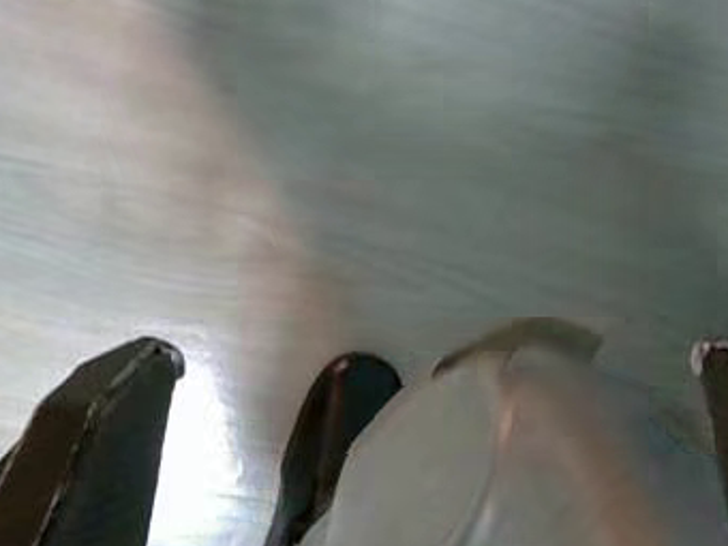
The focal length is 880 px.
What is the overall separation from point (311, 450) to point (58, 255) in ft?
0.66

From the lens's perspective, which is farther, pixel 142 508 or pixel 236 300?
pixel 236 300

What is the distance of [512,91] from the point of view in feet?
1.92

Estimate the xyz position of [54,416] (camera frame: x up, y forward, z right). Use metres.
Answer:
(-0.014, 0.085, -0.030)

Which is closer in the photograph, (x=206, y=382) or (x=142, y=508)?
(x=142, y=508)

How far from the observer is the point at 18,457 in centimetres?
8.0

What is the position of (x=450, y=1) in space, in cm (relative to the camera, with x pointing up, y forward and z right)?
(18.0, 57.5, 5.8)

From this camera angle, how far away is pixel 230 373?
1.852 feet

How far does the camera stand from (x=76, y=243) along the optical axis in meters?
0.55

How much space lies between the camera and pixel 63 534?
7.5 cm

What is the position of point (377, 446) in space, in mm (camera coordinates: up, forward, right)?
(-65, 325, 6)

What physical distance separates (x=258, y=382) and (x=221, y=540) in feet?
0.37

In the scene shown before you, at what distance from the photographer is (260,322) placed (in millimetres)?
566

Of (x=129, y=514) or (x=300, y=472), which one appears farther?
(x=300, y=472)

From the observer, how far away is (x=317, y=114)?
56.5 centimetres

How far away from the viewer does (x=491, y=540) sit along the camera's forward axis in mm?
224

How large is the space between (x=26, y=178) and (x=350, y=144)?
20.3 cm

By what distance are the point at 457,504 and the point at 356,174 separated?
14.03 inches

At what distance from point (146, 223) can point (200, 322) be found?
0.07m

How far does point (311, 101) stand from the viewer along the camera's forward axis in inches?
22.22

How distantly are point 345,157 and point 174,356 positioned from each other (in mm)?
466
